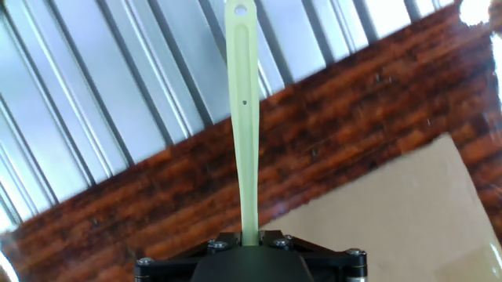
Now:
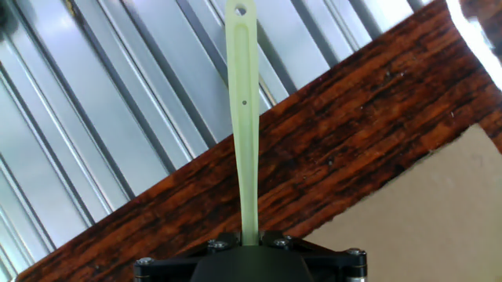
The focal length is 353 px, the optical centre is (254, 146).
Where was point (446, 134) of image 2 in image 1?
[420, 139]
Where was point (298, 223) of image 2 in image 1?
[278, 203]
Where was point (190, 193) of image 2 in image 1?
[185, 167]
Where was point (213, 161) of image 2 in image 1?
[209, 140]
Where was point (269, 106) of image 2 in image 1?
[265, 94]
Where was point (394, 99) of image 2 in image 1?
[380, 102]
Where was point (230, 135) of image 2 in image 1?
[227, 120]
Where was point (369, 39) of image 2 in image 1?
[366, 43]
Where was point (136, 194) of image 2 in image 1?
[133, 159]
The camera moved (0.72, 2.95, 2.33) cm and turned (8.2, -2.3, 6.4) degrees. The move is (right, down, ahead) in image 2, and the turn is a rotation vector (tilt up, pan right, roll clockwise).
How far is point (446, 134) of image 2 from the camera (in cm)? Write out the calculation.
Match in image 1: (420, 139)
Lens distortion: small
With the camera's turn undone = (420, 139) rotated by (-8.2, 2.3, -6.4) degrees = (439, 170)
Disparity in y = 170 - 134 = 36 px
Pixels from centre = 170 - 146 = 24 px
Depth = (focal length × move down - pixels from centre × move ahead) / disparity = (353 × 2.95 - 24 × 2.33) / 36 = (1041.35 - 55.92) / 36 = 985.43 / 36 = 27.4 cm
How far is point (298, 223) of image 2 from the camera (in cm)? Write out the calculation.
Match in image 1: (278, 203)
Lens distortion: small
With the camera's turn undone = (278, 203) rotated by (-8.2, 2.3, -6.4) degrees = (303, 253)
Disparity in y = 253 - 223 = 30 px
Pixels from centre = 253 - 146 = 107 px
Depth = (focal length × move down - pixels from centre × move ahead) / disparity = (353 × 2.95 - 107 × 2.33) / 30 = (1041.35 - 249.31) / 30 = 792.04 / 30 = 26.4 cm
